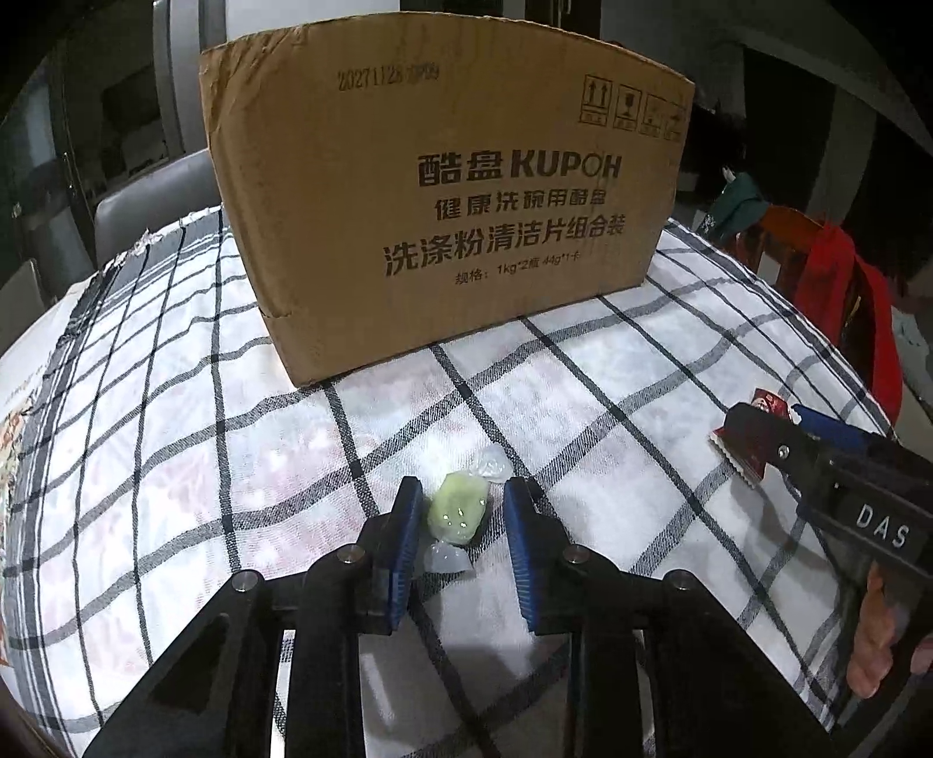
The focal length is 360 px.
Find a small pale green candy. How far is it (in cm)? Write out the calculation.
Pixel: (458, 506)
Endpoints: (432, 498), (482, 517)
Apparent size = √((482 − 432)² + (517 − 498)²) = 53 px
Physical size ≈ 1.9 cm
Distance from the camera = focal length × physical size ÷ apparent size = 360 × 1.9 ÷ 53 = 12.9 cm
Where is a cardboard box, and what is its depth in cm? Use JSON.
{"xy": [423, 177], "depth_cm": 10.9}
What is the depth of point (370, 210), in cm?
11.1
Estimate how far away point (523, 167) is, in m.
0.12
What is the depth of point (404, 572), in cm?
7.7
